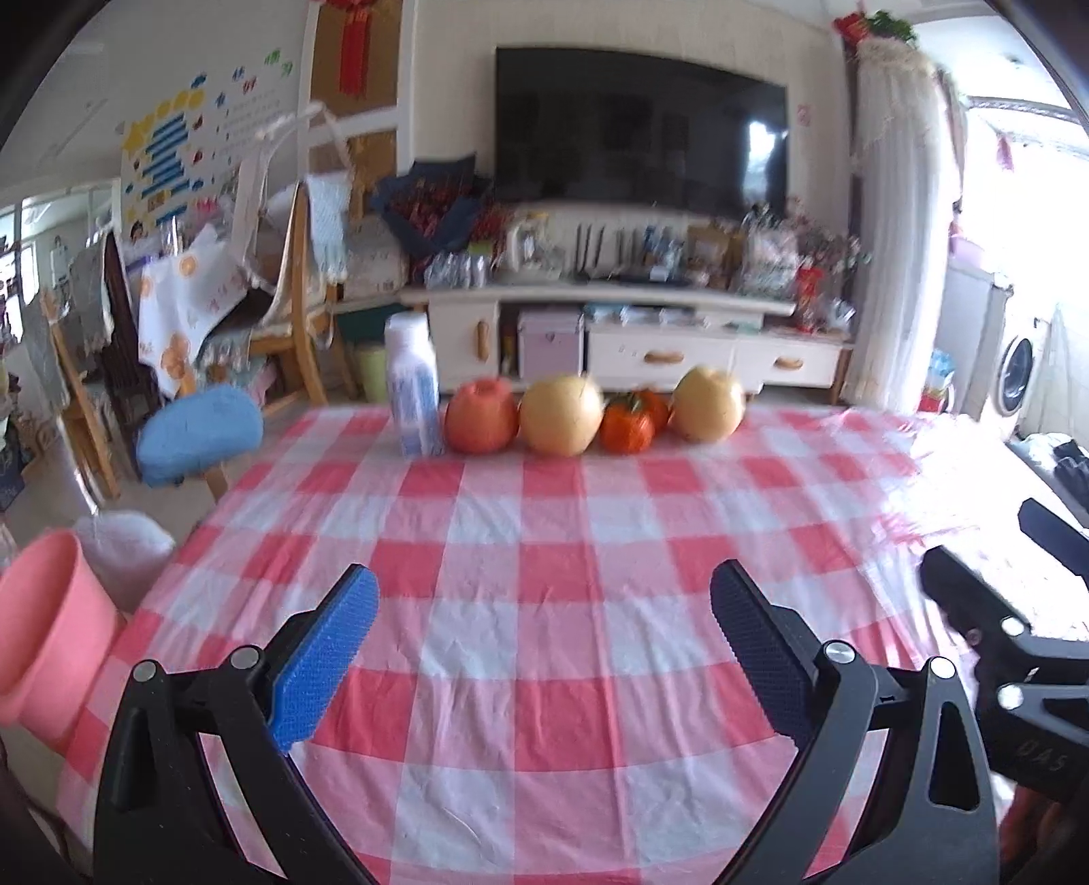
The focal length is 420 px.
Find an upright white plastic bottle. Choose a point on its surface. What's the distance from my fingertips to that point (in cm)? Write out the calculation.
Where the fingertips would meet: at (546, 559), depth ≈ 13.1 cm
Upright white plastic bottle: at (412, 392), depth ≈ 37.5 cm
Forward = object depth − fingertip depth = 37.5 − 13.1 = 24.4 cm
Right of the fingertips ≈ -12.5 cm
Down from the fingertips ≈ -8.9 cm
Distance = √(forward² + right² + down²) = √(24.4² + (-12.5)² + (-8.9)²) = 28.8 cm
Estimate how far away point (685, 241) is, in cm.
148.9
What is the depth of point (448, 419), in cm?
40.0
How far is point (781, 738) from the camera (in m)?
0.162
